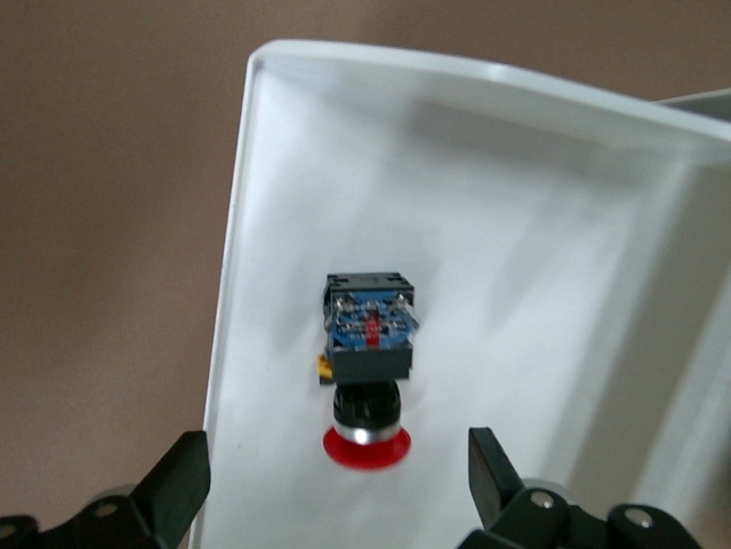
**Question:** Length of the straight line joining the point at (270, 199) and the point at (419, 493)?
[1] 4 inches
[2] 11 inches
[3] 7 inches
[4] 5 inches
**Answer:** 3

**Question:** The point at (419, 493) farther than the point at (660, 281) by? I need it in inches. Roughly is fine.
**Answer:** 2 inches

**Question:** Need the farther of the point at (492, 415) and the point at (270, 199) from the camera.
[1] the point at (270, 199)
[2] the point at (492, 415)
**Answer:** 2

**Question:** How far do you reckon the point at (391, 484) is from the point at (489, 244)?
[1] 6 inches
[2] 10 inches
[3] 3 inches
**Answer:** 1

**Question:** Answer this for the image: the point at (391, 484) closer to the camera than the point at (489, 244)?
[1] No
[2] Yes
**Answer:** 1

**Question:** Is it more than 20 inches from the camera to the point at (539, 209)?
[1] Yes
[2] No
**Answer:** 2

